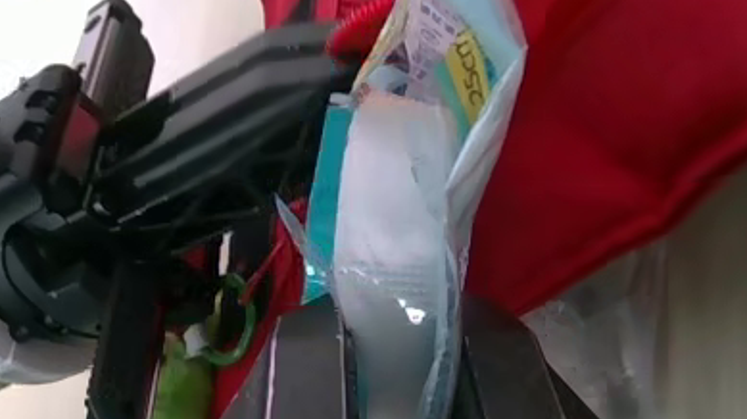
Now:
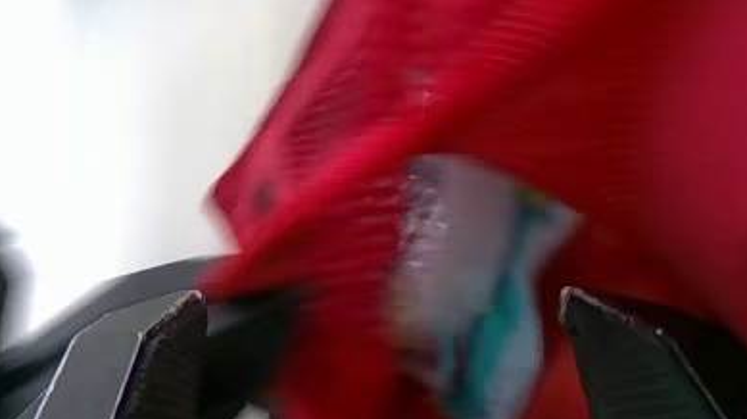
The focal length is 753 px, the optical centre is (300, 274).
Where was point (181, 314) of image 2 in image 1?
on the gripper
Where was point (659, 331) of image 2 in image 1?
on the gripper
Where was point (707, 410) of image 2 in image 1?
on the gripper
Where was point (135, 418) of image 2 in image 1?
on the gripper
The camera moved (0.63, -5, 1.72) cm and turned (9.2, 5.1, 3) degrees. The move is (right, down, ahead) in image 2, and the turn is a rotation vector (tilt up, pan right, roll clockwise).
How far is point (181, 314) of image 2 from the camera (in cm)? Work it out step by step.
Match in image 1: it moves with the camera, so can't triangulate
Depth by eye ≈ 8.7 cm
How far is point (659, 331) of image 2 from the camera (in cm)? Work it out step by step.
Match in image 1: it moves with the camera, so can't triangulate
Depth by eye ≈ 7.5 cm
